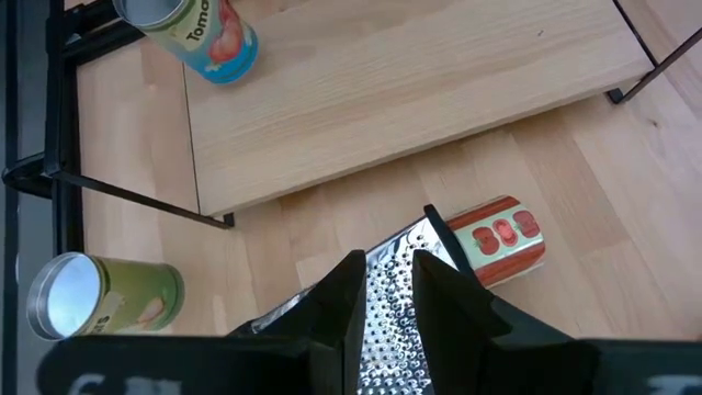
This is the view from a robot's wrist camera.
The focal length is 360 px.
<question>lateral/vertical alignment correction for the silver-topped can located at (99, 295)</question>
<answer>207 mm left, 105 mm down.</answer>
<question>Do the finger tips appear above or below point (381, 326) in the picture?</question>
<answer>Above.</answer>
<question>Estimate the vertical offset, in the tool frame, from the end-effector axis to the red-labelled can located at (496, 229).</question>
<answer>49 mm down.</answer>
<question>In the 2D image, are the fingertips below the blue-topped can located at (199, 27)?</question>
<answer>Yes.</answer>
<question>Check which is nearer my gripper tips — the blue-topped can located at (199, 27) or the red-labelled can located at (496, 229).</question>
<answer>The red-labelled can.</answer>
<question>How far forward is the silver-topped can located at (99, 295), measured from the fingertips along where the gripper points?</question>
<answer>Around 132 mm.</answer>
